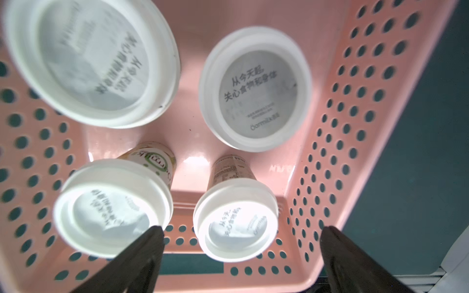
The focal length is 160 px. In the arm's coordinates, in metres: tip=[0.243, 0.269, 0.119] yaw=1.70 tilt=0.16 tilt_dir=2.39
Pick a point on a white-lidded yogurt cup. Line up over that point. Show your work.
White-lidded yogurt cup: pixel (235, 218)
Going straight down, the gripper lands at: (235, 203)
Error right in the image ≈ 0.000 m
Error up in the image ≈ -0.015 m
Image right, in the arm's axes = (cos(yaw), sin(yaw)) = (cos(1.70), sin(1.70)) = (-0.129, 0.992)
Image up, in the arm's axes = (-sin(yaw), cos(yaw)) = (-0.992, -0.129)
Move = error right × image right + error up × image up = 0.000 × (-0.129, 0.992) + (-0.015) × (-0.992, -0.129) = (0.015, 0.002) m
Target = tip + move = (0.243, 0.269) + (0.015, 0.002) = (0.258, 0.271) m
Distance to move = √(0.015² + 0.002²) = 0.015 m
Lined up to begin with (within 0.02 m)? 0.015 < 0.02, so yes
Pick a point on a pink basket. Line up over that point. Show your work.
Pink basket: pixel (368, 42)
Going straight down, the gripper lands at: (235, 203)
Error right in the image ≈ 0.119 m
Error up in the image ≈ 0.107 m
Image right, in the arm's axes = (cos(yaw), sin(yaw)) = (cos(1.70), sin(1.70)) = (-0.129, 0.992)
Image up, in the arm's axes = (-sin(yaw), cos(yaw)) = (-0.992, -0.129)
Move = error right × image right + error up × image up = 0.119 × (-0.129, 0.992) + 0.107 × (-0.992, -0.129) = (-0.121, 0.104) m
Target = tip + move = (0.243, 0.269) + (-0.121, 0.104) = (0.122, 0.373) m
Distance to move = √((-0.121)² + 0.104²) = 0.160 m
Lined up to begin with (within 0.02 m)? 0.160 ≥ 0.02, so no
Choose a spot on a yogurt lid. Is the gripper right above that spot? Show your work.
Yogurt lid: pixel (114, 199)
Going straight down, the gripper lands at: (235, 203)
Error right in the image ≈ -0.085 m
Error up in the image ≈ 0.004 m
Image right, in the arm's axes = (cos(yaw), sin(yaw)) = (cos(1.70), sin(1.70)) = (-0.129, 0.992)
Image up, in the arm's axes = (-sin(yaw), cos(yaw)) = (-0.992, -0.129)
Move = error right × image right + error up × image up = -0.085 × (-0.129, 0.992) + 0.004 × (-0.992, -0.129) = (0.007, -0.085) m
Target = tip + move = (0.243, 0.269) + (0.007, -0.085) = (0.250, 0.184) m
Distance to move = √(0.007² + (-0.085)²) = 0.085 m
Lined up (within 0.02 m)? 0.085 ≥ 0.02, so no
